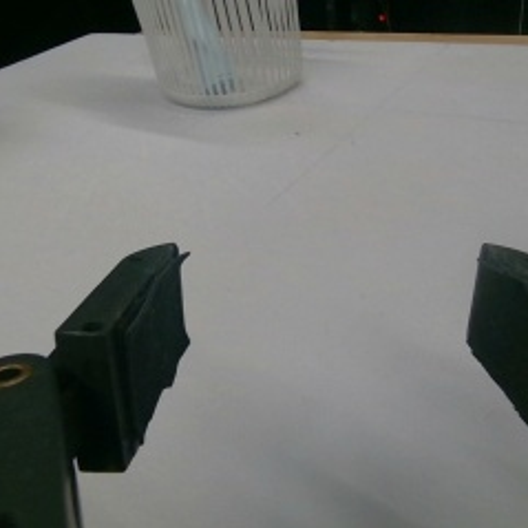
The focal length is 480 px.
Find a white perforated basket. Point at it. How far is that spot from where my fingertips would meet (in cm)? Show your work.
Where the fingertips would meet: pixel (326, 293), depth ≈ 11.2 cm
White perforated basket: pixel (222, 43), depth ≈ 33.2 cm
Ahead = object depth − fingertip depth = 33.2 − 11.2 = 22.0 cm
Right of the fingertips ≈ -5.5 cm
Down from the fingertips ≈ -16.0 cm
Straight-line distance = √(ahead² + right² + down²) = √(22.0² + (-5.5)² + (-16.0)²) = 27.8 cm
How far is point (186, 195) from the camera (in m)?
0.275
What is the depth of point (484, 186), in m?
0.239
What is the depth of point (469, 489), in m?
0.129
